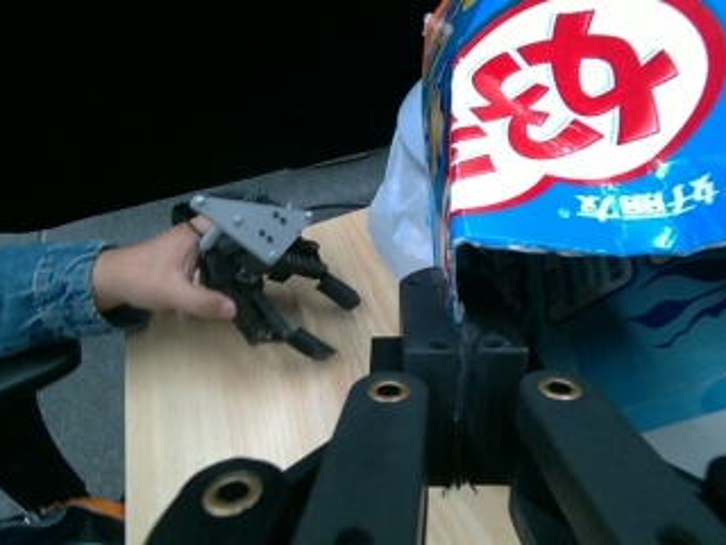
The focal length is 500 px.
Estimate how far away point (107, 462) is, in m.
1.086
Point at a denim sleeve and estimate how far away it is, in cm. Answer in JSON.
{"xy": [5, 296], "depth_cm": 38.0}
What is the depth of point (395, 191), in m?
0.245
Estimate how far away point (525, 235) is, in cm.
7.2
